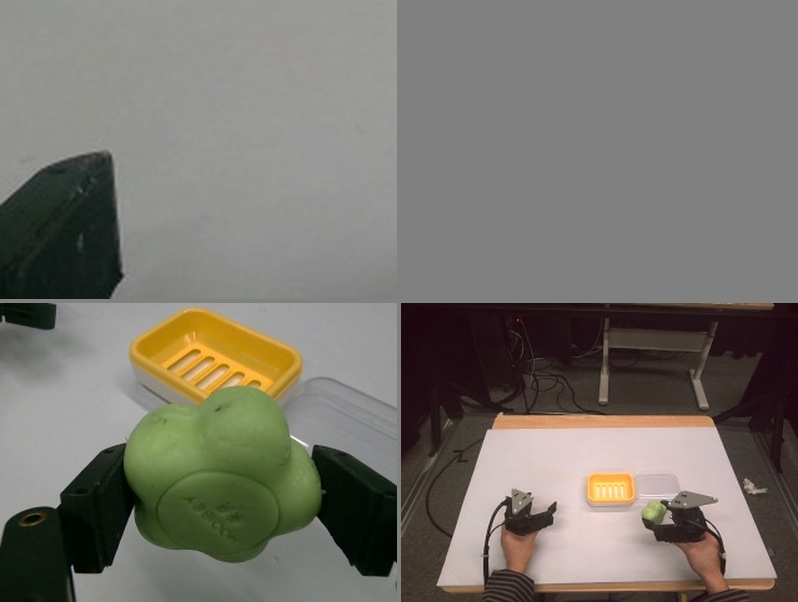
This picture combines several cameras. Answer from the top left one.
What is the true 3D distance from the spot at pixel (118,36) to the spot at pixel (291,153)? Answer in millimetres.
about 107 millimetres

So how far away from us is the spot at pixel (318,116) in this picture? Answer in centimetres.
about 23.9 centimetres

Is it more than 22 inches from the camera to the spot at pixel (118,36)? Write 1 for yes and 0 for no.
0

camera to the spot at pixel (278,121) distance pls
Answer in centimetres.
about 23.7 centimetres

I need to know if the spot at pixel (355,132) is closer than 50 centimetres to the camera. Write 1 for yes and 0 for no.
1

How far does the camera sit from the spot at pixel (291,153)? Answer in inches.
about 8.8 inches

